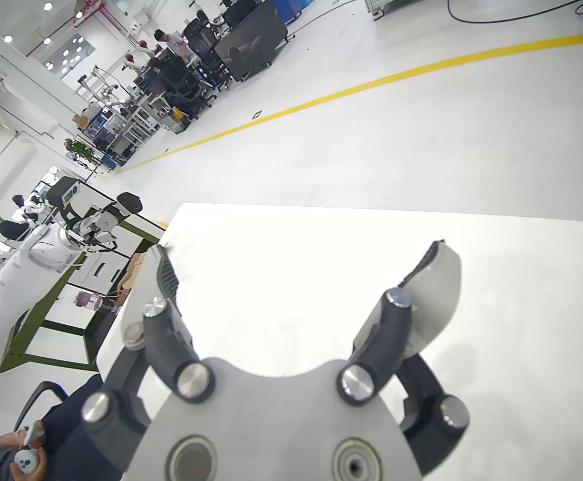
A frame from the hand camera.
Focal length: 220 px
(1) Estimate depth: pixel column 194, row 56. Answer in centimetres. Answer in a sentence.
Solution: The estimated depth of pixel column 194, row 56 from the camera is 334 cm.
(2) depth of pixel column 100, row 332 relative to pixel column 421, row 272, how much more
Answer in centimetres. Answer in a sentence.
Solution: The depth of pixel column 100, row 332 exceeds that of pixel column 421, row 272 by 86 cm.
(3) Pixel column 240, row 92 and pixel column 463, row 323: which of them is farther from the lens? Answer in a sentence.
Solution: Comparing pixel column 240, row 92 with pixel column 463, row 323, the object at greater depth is pixel column 240, row 92.
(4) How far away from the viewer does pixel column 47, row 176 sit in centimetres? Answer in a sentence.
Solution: Pixel column 47, row 176 appears at a camera distance of 390 cm.
